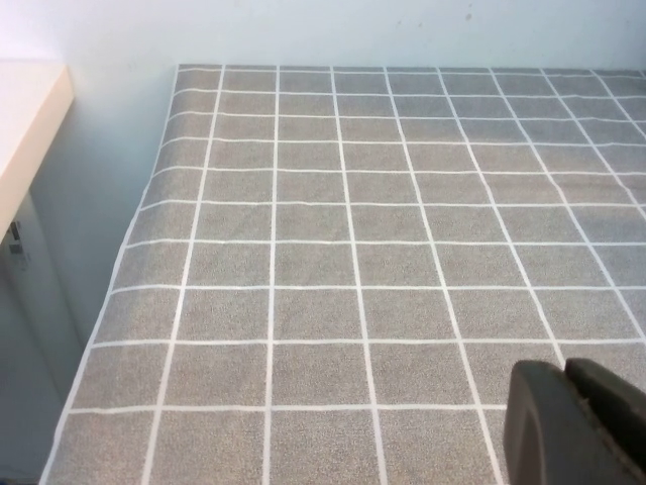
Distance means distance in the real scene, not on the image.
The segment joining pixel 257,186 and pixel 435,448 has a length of 9 inches.
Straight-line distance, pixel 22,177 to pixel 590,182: 16 inches.
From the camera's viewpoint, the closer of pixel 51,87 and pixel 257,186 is pixel 257,186.
